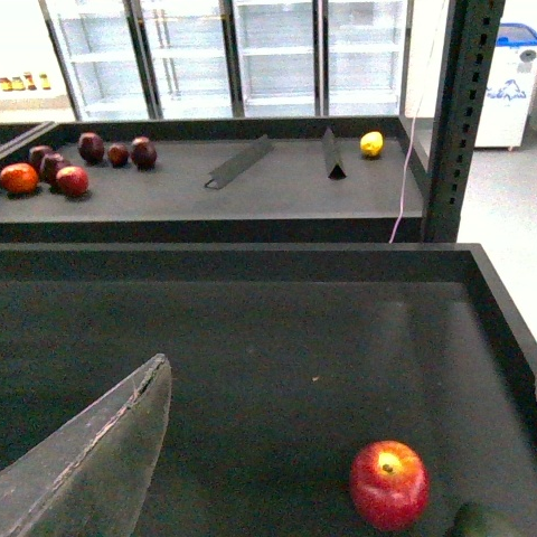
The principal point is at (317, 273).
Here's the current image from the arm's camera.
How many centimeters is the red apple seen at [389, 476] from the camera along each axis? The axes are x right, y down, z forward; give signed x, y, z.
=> (7.3, 20.3, 44.4)
